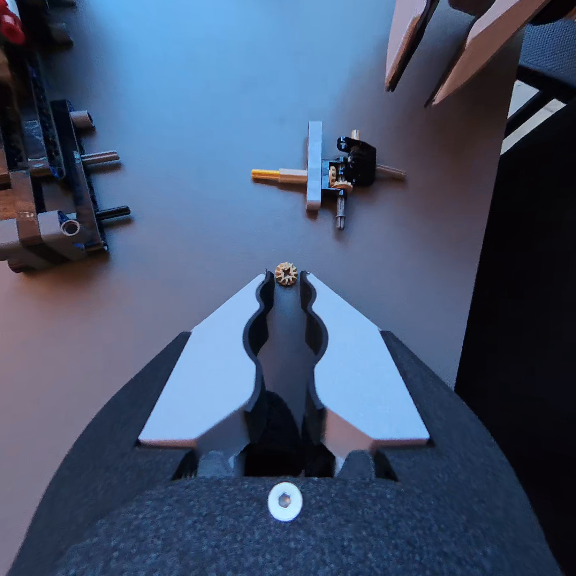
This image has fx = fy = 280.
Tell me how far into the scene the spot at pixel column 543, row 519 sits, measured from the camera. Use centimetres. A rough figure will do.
14
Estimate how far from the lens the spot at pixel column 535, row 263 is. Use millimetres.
164
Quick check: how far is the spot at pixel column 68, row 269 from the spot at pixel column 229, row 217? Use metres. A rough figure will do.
0.08
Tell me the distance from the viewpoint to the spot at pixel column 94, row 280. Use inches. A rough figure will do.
6
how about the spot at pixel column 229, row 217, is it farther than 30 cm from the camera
No.
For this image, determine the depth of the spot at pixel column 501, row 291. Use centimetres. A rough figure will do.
17
